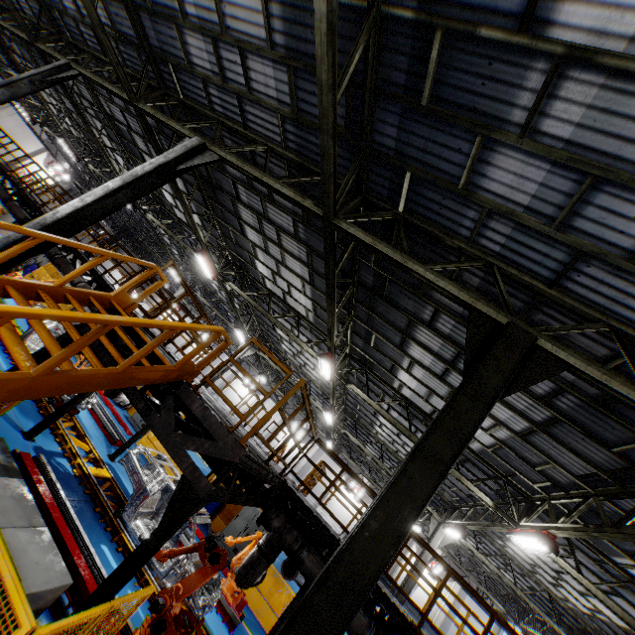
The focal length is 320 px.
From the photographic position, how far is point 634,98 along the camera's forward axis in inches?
125

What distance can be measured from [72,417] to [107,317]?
11.1m

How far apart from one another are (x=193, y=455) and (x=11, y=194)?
19837 millimetres

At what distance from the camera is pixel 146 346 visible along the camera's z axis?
4305 mm

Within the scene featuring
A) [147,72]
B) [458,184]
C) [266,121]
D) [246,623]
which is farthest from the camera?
[246,623]

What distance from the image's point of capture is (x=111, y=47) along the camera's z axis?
812cm

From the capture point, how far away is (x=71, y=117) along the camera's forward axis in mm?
19938

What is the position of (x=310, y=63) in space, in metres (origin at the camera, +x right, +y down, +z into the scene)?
(-0.13, -4.43, 5.53)

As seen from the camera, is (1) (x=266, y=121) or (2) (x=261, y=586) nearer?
(1) (x=266, y=121)

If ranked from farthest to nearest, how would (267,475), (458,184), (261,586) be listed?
(261,586) → (267,475) → (458,184)

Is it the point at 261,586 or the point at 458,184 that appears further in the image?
the point at 261,586

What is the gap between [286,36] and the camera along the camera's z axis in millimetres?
5523

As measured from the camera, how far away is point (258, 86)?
6.80 m

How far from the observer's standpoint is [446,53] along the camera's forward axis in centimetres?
404

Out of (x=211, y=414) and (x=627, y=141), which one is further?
(x=211, y=414)

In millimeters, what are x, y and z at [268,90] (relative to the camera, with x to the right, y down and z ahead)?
(-1033, -4767, 6676)

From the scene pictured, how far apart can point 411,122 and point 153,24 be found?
7694mm

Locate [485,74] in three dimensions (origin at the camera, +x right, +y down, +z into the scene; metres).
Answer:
(2.07, -2.99, 3.91)

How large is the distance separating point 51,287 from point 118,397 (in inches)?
202

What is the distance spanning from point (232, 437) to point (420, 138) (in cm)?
544

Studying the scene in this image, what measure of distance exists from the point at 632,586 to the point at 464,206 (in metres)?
12.6

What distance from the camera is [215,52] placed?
695 centimetres

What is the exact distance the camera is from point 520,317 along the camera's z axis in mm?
5816
